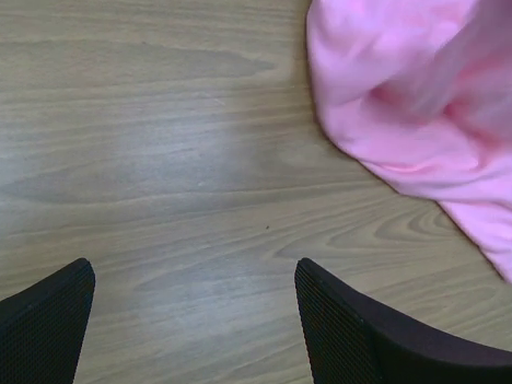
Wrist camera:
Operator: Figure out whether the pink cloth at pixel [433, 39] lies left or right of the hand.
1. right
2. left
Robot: 1
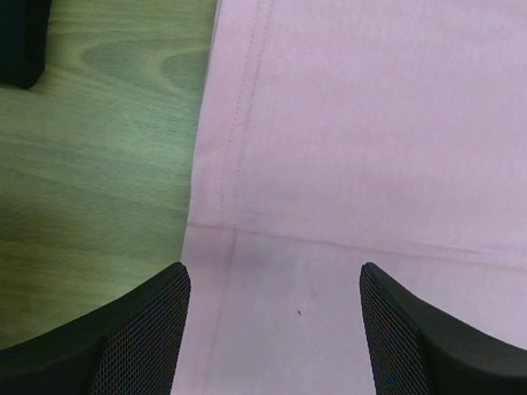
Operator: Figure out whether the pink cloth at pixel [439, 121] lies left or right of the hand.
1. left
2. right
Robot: 2
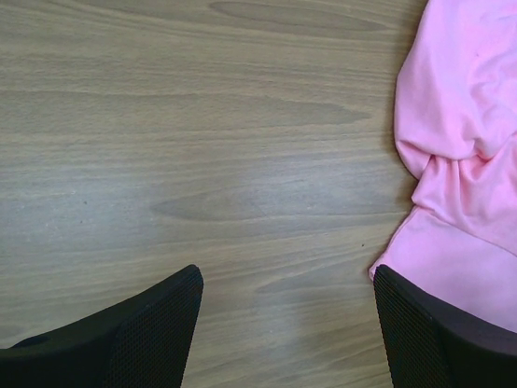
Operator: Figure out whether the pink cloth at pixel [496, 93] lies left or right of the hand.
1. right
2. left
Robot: 1
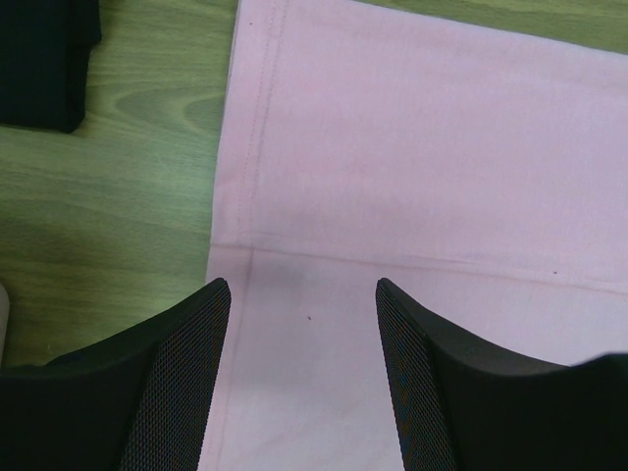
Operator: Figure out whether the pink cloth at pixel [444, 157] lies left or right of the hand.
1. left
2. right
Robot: 2
